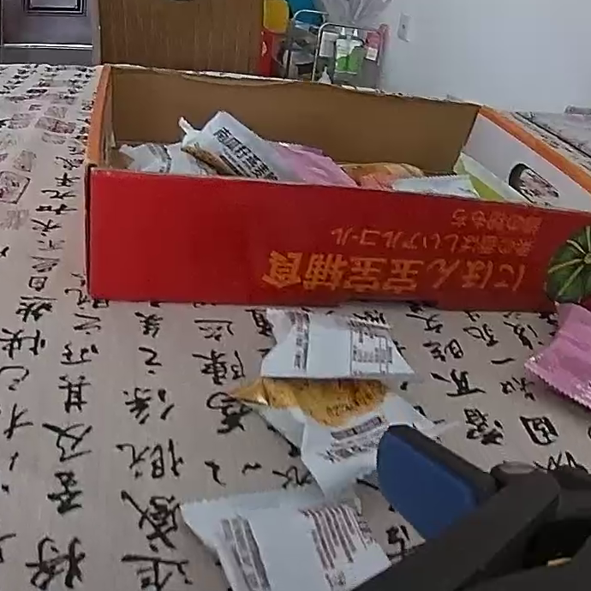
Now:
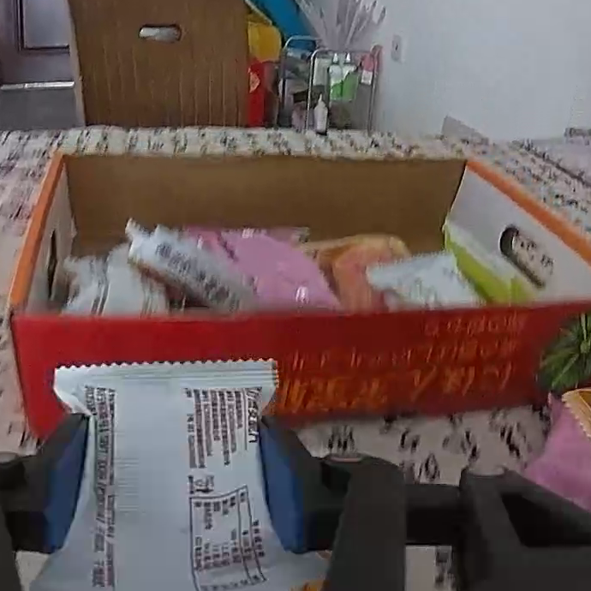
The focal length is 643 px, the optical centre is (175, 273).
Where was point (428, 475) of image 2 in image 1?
[452, 354]
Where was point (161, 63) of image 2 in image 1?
[178, 21]
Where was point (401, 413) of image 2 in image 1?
[424, 302]
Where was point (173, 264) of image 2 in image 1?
[228, 149]
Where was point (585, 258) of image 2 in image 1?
[588, 189]
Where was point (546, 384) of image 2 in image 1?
[554, 291]
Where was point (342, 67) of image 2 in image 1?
[349, 41]
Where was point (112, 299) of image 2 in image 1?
[175, 171]
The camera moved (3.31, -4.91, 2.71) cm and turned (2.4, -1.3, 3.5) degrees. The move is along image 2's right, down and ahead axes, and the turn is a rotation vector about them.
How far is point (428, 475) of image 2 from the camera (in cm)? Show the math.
Same point in image 1: (452, 354)
Lens distortion: too large to triangulate
Depth by eye ≈ 26.9 cm
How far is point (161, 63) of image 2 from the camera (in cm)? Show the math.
Same point in image 1: (178, 21)
Lens distortion: too large to triangulate
Depth by eye ≈ 126.5 cm
